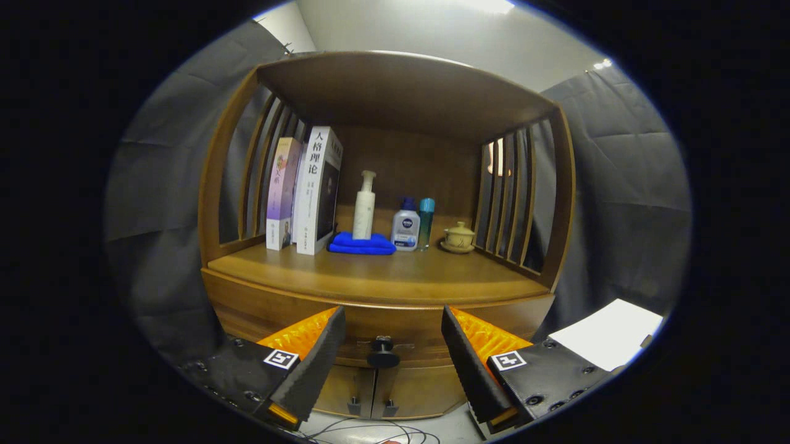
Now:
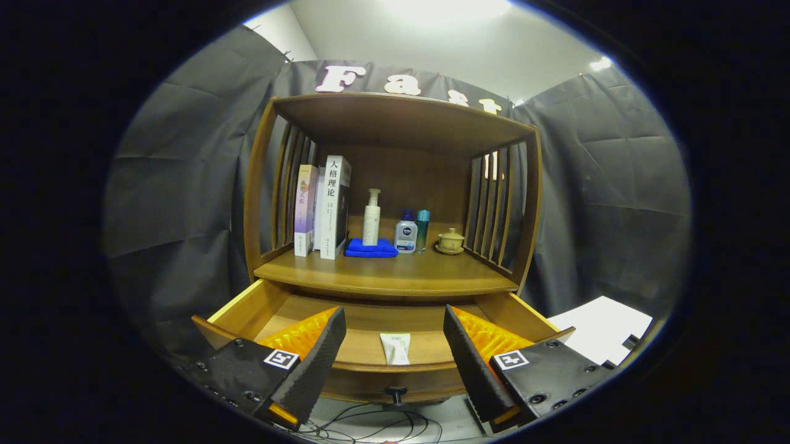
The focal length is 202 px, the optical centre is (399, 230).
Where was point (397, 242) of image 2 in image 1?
[395, 236]
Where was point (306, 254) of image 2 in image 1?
[280, 248]
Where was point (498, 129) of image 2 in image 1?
[517, 102]
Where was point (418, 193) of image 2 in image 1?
[421, 181]
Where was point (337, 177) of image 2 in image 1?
[321, 152]
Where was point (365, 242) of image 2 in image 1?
[355, 235]
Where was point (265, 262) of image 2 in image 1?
[226, 254]
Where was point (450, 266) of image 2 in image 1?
[459, 267]
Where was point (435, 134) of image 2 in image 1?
[443, 109]
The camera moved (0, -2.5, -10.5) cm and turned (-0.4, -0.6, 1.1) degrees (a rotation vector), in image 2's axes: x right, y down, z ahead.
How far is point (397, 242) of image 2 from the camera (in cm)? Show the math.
In image 1: (395, 236)
Lens distortion: small
Without the rotation = (395, 236) rotated by (0.4, 0.6, -1.1) degrees = (397, 235)
Parallax in y = 235 - 242 = -7 px, too small to triangulate
Depth ~ 55.3 cm
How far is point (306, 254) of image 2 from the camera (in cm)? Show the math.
In image 1: (280, 248)
Lens distortion: too large to triangulate
Depth ~ 43.3 cm
